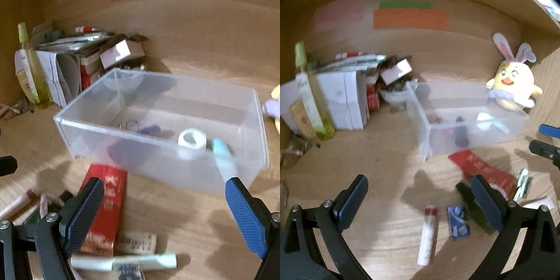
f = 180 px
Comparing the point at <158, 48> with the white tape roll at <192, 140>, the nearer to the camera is the white tape roll at <192, 140>.
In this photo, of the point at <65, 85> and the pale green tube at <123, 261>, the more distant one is the point at <65, 85>.
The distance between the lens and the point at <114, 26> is 0.372 metres.
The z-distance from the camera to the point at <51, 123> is 0.355 metres.
